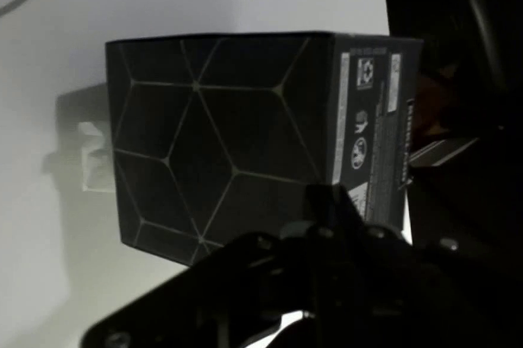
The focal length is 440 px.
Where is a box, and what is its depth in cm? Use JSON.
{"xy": [217, 132], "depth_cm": 19.5}
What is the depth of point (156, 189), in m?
0.230
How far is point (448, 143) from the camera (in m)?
1.480
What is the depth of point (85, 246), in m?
0.308
